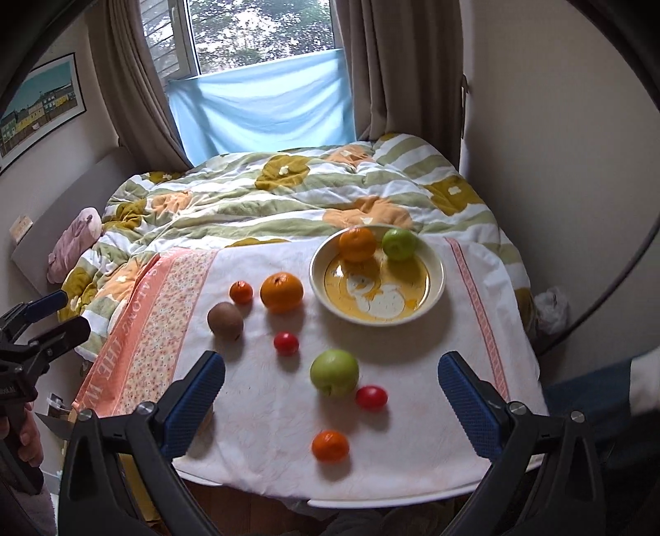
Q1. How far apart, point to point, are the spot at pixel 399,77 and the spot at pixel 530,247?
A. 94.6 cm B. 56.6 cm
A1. A

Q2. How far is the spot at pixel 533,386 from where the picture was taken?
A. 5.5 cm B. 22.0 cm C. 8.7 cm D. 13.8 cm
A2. B

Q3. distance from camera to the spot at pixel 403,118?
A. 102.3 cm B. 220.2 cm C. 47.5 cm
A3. A

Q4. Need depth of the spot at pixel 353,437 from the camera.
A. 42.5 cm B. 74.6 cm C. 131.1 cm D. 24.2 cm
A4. D

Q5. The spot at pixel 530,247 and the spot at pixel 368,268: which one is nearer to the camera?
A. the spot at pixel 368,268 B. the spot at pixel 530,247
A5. A

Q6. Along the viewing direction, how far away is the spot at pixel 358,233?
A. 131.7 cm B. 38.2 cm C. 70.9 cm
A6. B

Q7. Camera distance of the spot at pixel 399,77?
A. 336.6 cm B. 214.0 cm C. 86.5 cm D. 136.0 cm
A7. C

